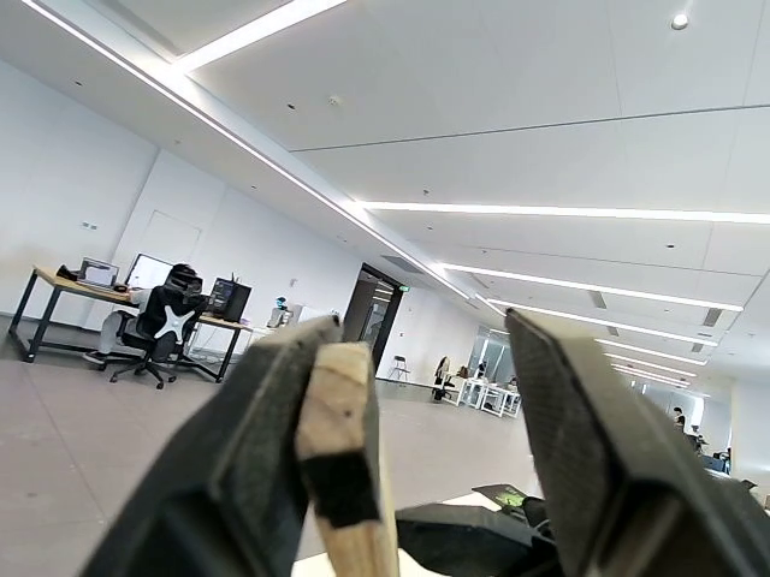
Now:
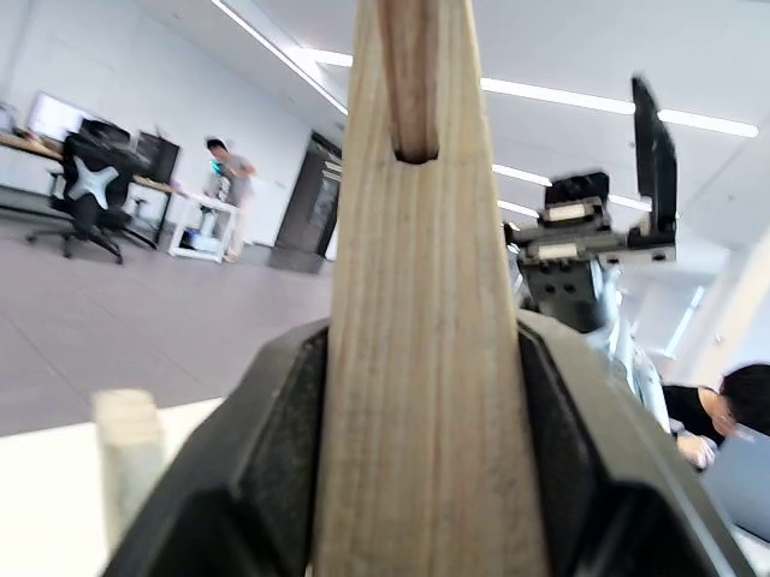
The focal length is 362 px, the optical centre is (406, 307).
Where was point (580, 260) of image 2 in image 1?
hidden
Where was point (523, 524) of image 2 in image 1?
moved
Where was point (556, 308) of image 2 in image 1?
hidden
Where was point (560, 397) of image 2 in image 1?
on the gripper
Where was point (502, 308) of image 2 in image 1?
moved
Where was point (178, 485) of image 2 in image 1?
on the gripper
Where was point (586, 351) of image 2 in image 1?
moved
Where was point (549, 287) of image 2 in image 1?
hidden
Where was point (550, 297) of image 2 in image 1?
hidden
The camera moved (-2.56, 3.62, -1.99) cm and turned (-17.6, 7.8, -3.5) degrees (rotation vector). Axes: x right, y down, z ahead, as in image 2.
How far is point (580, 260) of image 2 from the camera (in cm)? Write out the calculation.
In image 1: hidden, so can't triangulate
Depth by eye ≈ 21.7 cm
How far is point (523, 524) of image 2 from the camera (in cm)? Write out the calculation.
In image 1: it moved, so can't triangulate
Depth by eye ≈ 6.6 cm
